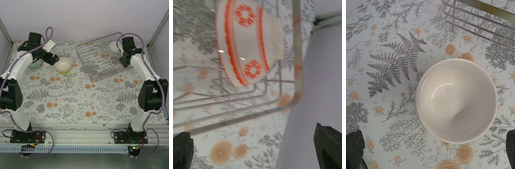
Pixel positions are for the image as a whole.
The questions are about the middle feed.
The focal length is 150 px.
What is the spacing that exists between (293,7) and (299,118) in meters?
0.270

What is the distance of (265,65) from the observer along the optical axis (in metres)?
0.176

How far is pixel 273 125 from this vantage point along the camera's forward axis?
1.110ft

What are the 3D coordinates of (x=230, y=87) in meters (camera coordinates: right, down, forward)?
(-0.049, 0.005, 0.270)

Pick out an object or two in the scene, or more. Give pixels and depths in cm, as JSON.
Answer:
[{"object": "red-patterned bowl", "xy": [248, 42], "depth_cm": 15.3}]

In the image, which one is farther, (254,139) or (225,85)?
(254,139)

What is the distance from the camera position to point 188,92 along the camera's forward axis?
0.227 metres

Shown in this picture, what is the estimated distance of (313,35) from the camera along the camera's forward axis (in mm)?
458

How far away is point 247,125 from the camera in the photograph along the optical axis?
0.297 metres

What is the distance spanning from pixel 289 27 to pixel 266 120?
0.215 m

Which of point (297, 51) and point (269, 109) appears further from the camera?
point (297, 51)

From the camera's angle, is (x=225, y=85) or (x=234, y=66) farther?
(x=225, y=85)

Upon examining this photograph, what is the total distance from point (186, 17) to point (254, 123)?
0.727 ft

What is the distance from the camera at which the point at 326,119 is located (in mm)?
351

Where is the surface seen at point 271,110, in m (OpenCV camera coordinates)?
(0.031, 0.057, 0.333)

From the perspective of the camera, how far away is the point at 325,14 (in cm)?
42.2

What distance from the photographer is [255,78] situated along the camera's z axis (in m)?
0.179

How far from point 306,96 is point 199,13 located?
316 millimetres
